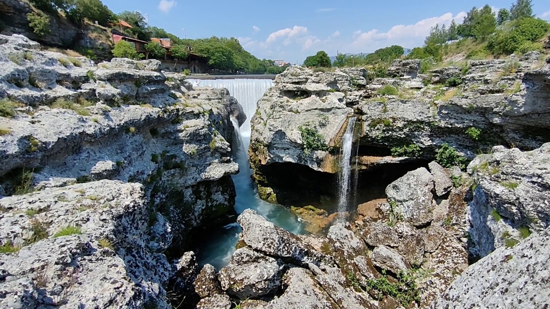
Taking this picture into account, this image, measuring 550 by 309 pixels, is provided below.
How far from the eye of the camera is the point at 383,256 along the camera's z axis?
35.9 ft

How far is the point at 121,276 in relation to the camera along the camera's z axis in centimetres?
477

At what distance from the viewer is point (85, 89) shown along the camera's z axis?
10.4 metres

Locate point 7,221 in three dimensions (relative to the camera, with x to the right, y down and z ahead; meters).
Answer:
(-5.12, 1.29, 5.17)

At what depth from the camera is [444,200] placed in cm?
1312

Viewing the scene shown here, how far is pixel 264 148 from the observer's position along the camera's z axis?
17.8 metres

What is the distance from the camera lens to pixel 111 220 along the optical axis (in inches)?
230

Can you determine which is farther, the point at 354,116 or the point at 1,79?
the point at 354,116

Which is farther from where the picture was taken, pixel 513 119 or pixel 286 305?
pixel 513 119

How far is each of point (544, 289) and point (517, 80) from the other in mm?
12162

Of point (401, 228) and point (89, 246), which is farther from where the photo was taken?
point (401, 228)

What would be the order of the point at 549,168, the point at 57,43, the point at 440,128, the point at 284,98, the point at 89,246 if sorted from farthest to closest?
1. the point at 57,43
2. the point at 284,98
3. the point at 440,128
4. the point at 549,168
5. the point at 89,246

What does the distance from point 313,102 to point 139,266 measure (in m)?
13.4

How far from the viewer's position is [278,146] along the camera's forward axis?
1692 centimetres

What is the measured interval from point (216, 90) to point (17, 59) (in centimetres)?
1679

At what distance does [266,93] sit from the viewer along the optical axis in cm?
2141

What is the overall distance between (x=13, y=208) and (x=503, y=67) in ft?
64.9

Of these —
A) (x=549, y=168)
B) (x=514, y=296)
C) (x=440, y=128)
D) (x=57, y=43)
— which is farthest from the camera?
(x=57, y=43)

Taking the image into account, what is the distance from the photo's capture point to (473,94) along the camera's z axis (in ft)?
42.6

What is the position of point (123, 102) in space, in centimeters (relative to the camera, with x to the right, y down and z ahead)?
(-653, -226, 1169)

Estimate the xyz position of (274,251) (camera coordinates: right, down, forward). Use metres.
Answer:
(-0.02, 3.72, 10.38)

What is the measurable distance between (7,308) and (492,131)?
57.4 feet

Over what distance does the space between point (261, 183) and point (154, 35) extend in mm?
71633
